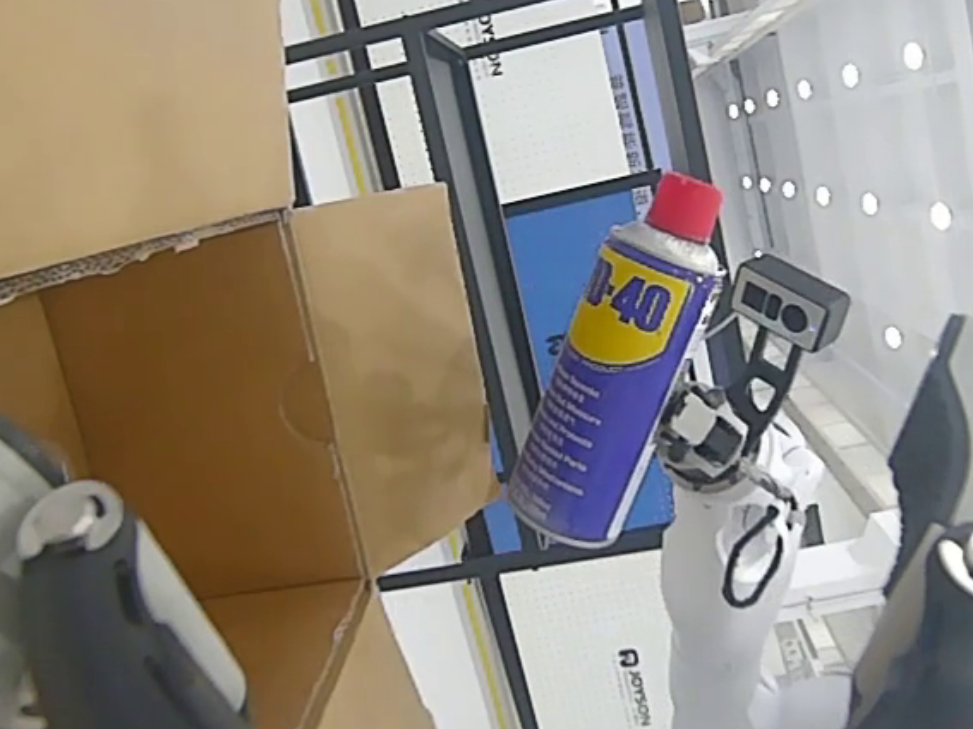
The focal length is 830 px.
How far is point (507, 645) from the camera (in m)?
3.31
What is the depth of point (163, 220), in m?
0.30
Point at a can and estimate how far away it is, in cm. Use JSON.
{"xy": [639, 316], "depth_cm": 39.8}
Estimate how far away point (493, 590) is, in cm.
328.7
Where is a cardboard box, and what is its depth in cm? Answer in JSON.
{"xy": [21, 103], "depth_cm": 22.2}
